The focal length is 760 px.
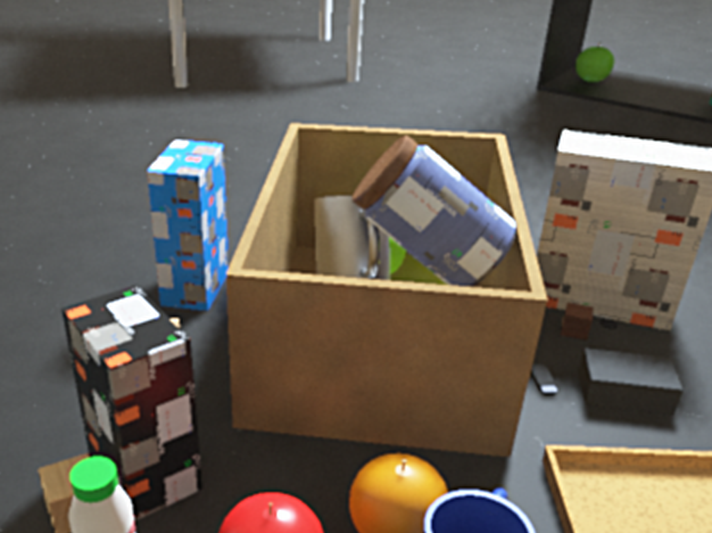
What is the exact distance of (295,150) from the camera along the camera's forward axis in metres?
0.941

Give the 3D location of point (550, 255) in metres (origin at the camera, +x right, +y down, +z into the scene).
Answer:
(0.221, -0.011, 0.902)

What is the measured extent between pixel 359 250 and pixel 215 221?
21.2cm

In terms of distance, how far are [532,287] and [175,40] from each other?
1.205 metres

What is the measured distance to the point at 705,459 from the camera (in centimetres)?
69.6

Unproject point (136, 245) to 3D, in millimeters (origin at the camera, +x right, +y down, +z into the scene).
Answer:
(-301, -30, 1018)

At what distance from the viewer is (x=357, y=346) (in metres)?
0.653

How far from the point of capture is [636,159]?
2.718 ft

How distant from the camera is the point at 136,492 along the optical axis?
59.0cm

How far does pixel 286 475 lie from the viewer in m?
0.661

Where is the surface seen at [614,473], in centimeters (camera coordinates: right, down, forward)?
(22.8, 18.4, 68.8)

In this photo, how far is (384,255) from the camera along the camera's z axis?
0.772 meters

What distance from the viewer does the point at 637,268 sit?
88.0cm

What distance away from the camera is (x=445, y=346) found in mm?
647
